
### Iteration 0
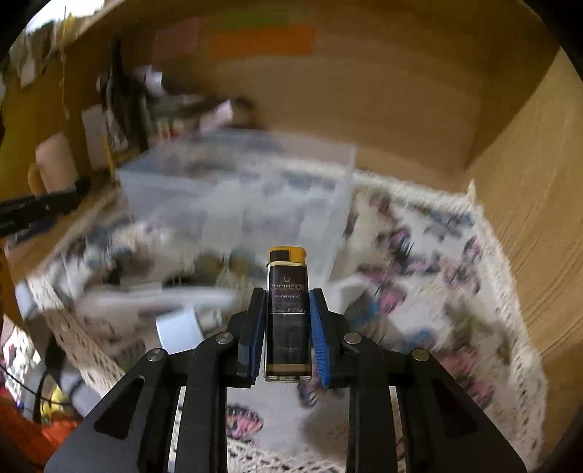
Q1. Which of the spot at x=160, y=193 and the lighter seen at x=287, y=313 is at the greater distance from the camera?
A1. The spot at x=160, y=193.


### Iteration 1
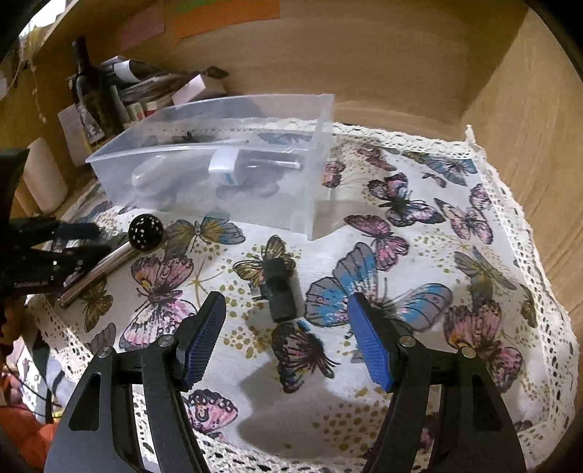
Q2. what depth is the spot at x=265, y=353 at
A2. Approximately 116 mm.

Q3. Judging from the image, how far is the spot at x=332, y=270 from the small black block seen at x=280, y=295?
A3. Approximately 39 mm.

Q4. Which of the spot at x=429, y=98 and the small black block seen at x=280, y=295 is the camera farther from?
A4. The spot at x=429, y=98.

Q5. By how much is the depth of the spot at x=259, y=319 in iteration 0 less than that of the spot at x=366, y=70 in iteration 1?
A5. 181 mm.

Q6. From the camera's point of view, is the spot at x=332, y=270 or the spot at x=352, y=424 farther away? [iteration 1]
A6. The spot at x=332, y=270.

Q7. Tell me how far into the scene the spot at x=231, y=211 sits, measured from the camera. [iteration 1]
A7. Approximately 179 mm.

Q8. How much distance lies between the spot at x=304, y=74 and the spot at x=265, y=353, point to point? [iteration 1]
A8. Approximately 393 mm.

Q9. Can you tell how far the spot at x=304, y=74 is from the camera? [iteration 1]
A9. Approximately 300 mm.

